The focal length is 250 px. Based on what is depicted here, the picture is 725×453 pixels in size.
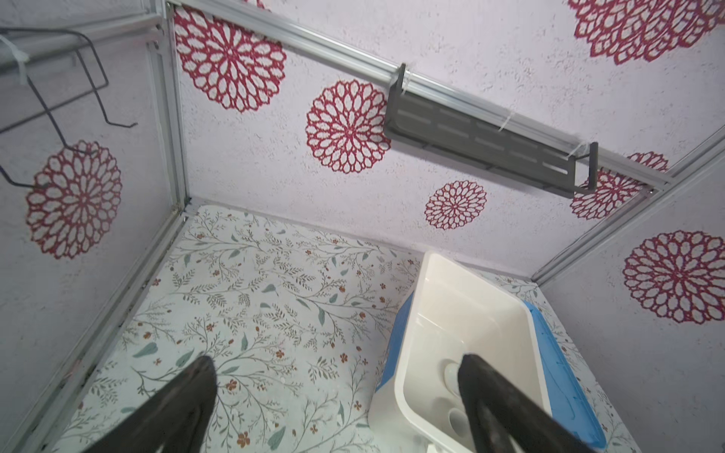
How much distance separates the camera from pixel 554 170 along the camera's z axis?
56.8cm

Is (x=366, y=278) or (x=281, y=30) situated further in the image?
(x=366, y=278)

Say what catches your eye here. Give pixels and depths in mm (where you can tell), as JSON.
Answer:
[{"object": "floral mat", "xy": [255, 306], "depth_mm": 529}, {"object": "big white tub", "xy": [408, 353]}]

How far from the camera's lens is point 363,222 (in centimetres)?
77.2

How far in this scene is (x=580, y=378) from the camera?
663 mm

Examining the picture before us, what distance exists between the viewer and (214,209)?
0.666 meters

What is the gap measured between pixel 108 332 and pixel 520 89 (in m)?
0.894

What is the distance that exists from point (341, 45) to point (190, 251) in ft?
1.647

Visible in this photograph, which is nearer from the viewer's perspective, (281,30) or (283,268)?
(281,30)

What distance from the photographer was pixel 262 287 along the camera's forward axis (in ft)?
1.842

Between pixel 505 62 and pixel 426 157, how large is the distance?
22.5cm

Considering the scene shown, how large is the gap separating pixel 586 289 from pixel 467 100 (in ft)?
2.342

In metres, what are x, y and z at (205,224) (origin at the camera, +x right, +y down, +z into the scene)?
(-0.333, 0.000, 0.625)

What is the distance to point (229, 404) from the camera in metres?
0.409

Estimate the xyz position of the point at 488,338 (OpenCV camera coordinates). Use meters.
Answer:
(0.328, 0.237, 0.562)

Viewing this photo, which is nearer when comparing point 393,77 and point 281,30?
point 281,30

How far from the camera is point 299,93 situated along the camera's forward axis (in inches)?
21.18

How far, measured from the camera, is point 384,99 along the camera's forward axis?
0.545m
